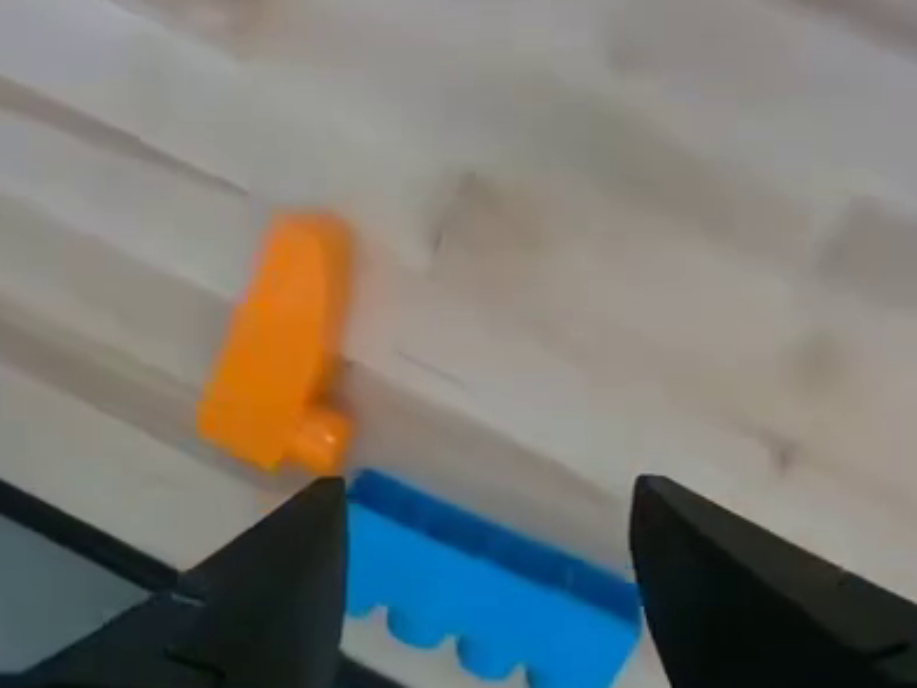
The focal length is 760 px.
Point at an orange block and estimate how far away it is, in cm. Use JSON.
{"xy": [264, 418], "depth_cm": 29.4}
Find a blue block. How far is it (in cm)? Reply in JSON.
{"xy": [477, 586], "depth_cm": 30.2}
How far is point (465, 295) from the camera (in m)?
0.294
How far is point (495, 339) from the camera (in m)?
0.297
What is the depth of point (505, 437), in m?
0.310
